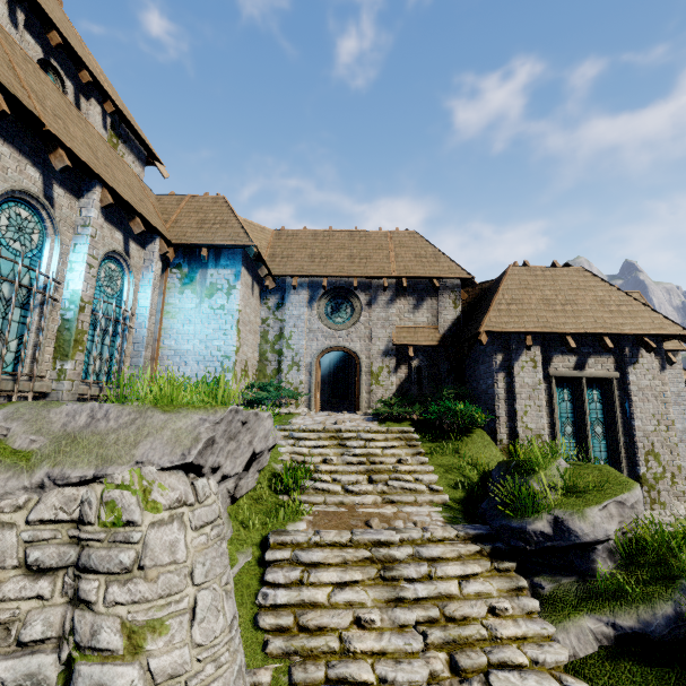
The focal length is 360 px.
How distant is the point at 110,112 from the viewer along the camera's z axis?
14.0m

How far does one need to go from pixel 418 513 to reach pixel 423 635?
295cm

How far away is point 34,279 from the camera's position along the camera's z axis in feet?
25.4

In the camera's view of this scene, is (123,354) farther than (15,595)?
Yes

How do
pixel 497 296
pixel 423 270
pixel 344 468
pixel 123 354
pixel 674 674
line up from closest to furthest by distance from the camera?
1. pixel 674 674
2. pixel 344 468
3. pixel 123 354
4. pixel 497 296
5. pixel 423 270

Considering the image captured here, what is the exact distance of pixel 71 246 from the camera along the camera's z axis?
9053 millimetres

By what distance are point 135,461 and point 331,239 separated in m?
15.3

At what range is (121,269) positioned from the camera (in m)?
11.2

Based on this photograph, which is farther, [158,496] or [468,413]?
[468,413]

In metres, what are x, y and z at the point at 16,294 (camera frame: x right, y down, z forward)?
(-6.58, -0.98, 7.29)

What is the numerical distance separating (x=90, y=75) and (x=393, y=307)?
14.2 meters

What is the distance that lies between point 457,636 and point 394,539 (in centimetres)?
182

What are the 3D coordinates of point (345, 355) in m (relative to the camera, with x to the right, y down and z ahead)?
(0.14, 0.73, 21.74)

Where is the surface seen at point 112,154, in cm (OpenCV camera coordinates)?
(-784, -643, 1228)

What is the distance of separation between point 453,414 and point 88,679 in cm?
1042

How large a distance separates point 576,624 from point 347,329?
11896 millimetres

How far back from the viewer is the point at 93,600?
3439 mm

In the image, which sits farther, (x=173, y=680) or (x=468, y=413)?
(x=468, y=413)

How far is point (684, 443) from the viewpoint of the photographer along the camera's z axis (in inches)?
578

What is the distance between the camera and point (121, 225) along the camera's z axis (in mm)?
11023

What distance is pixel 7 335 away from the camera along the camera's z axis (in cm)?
713

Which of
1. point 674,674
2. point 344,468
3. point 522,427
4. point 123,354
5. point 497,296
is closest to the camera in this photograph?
point 674,674

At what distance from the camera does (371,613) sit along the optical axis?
597cm
